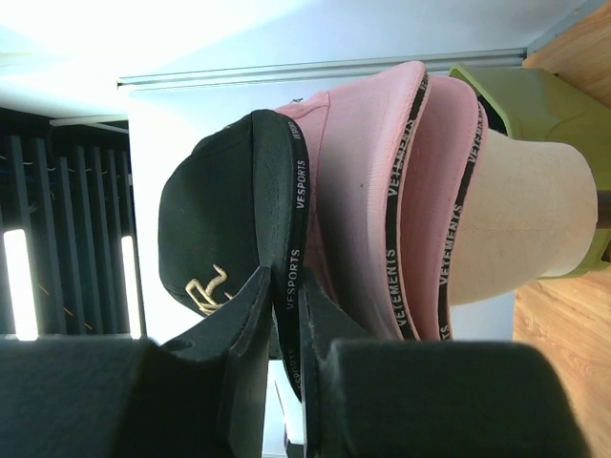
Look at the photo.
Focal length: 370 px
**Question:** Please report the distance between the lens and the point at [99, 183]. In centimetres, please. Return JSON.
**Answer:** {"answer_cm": 251.4}

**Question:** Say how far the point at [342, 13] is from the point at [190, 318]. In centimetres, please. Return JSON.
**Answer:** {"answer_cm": 80.4}

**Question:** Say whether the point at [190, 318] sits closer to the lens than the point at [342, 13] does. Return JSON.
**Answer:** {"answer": false}

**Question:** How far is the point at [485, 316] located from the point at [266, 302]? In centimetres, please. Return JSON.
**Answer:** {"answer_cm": 94.0}

